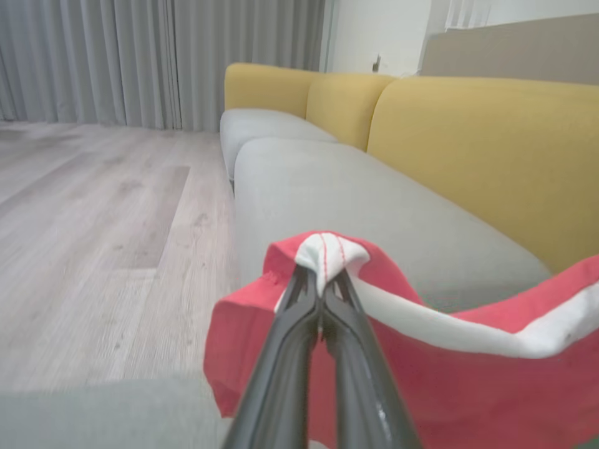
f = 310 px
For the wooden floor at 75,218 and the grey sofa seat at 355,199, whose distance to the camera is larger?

The wooden floor, it's more distant.

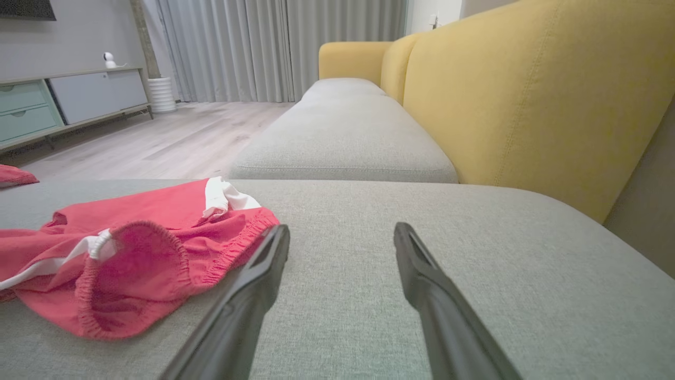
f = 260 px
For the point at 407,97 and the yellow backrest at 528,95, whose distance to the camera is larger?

The point at 407,97, it's more distant.

